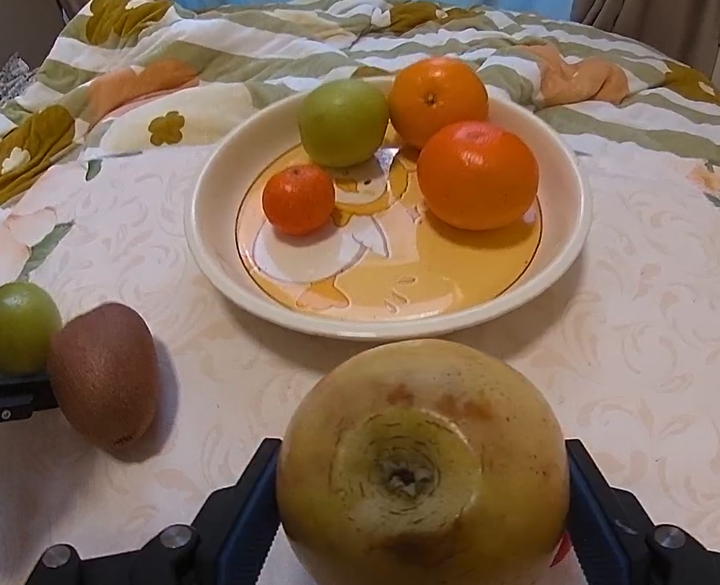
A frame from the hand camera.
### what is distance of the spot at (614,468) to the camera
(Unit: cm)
Around 14.4 cm.

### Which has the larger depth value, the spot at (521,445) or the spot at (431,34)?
The spot at (431,34).

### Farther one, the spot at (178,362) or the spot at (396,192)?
The spot at (396,192).

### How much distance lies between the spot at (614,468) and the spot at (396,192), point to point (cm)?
Around 17.6 cm.

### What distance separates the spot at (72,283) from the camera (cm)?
Around 23.6 cm.

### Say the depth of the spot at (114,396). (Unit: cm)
Around 15.3 cm.

